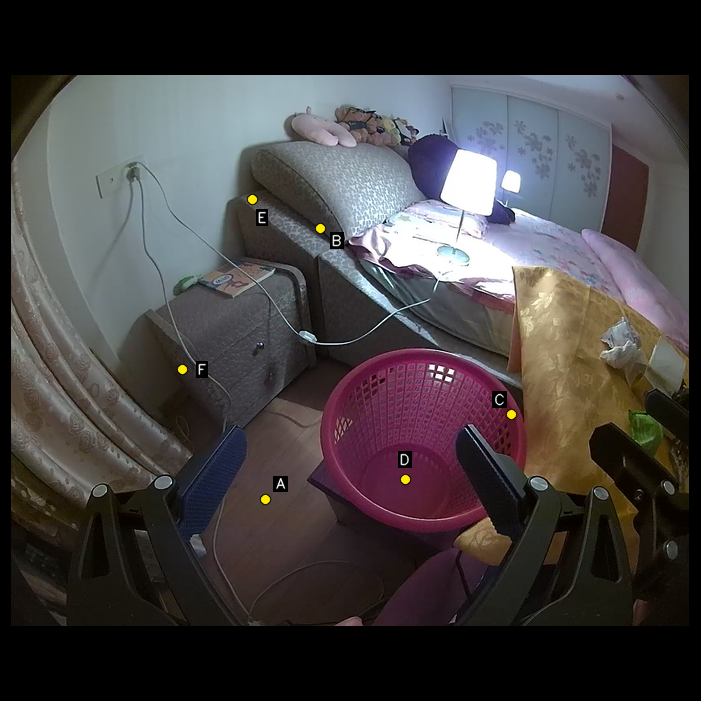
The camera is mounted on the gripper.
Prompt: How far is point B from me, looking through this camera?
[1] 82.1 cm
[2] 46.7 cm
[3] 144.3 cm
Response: [1] 82.1 cm

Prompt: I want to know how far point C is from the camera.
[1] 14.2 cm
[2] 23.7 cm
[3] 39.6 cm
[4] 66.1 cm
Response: [2] 23.7 cm

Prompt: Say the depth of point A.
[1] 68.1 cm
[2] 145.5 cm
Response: [1] 68.1 cm

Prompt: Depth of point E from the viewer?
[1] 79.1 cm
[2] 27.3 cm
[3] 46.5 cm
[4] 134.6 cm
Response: [1] 79.1 cm

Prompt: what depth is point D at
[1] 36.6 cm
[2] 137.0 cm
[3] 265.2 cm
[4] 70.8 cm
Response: [1] 36.6 cm

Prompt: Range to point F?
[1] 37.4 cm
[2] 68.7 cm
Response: [2] 68.7 cm

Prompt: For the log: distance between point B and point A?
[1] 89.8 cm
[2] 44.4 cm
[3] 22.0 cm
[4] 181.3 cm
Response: [1] 89.8 cm

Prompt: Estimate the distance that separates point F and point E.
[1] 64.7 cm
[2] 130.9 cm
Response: [1] 64.7 cm

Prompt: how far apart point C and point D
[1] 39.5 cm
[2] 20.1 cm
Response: [2] 20.1 cm

